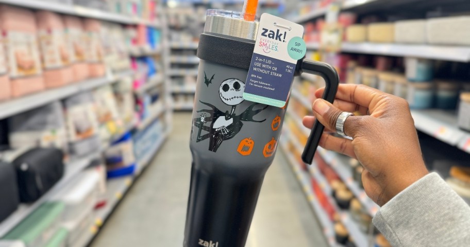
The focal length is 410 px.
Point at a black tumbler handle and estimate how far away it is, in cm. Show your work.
Location: (326, 96)
Opposite edges: (311, 163), (322, 63)
Apparent size = √((322 - 311)² + (163 - 63)²) = 101 px
True size ≈ 10.6 cm
Distance = focal length × true size / apparent size = 410 × 10.6 / 101 = 43.0 cm
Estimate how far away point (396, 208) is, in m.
0.409
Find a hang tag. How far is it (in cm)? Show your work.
Location: (274, 61)
Opposite edges: (264, 103), (284, 19)
Apparent size = √((284 - 264)² + (103 - 19)²) = 86 px
True size ≈ 8.6 cm
Distance = focal length × true size / apparent size = 410 × 8.6 / 86 = 41.0 cm
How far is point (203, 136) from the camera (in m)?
0.443
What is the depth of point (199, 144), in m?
0.447
